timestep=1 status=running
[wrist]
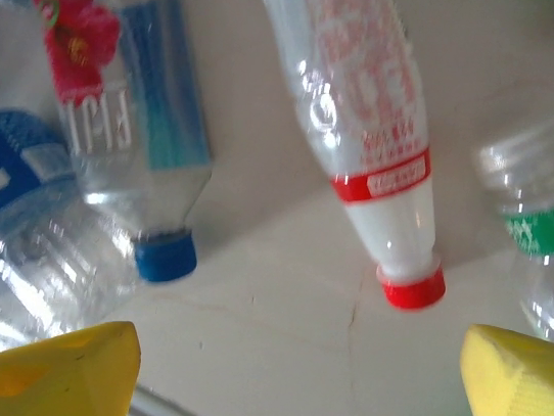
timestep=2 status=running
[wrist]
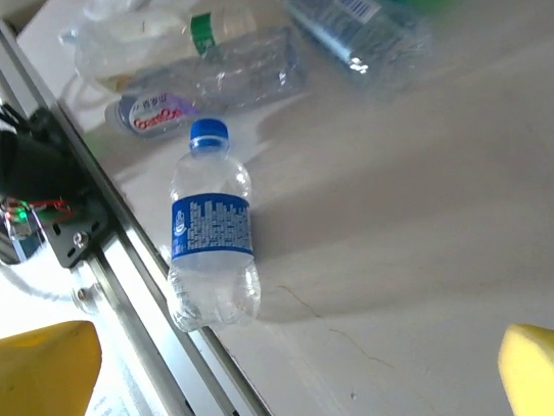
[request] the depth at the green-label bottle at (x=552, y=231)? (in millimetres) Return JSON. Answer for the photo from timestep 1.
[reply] {"answer_mm": 147}
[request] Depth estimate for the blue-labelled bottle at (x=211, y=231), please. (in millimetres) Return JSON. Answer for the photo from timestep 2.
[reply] {"answer_mm": 269}
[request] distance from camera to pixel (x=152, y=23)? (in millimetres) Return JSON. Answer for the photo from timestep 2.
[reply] {"answer_mm": 355}
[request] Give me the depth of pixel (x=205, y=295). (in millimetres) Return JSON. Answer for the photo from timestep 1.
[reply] {"answer_mm": 249}
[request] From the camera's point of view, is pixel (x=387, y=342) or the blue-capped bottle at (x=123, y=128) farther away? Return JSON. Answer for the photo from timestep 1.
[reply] {"answer": "pixel (x=387, y=342)"}
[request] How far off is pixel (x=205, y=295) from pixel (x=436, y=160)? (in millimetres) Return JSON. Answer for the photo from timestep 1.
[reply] {"answer_mm": 155}
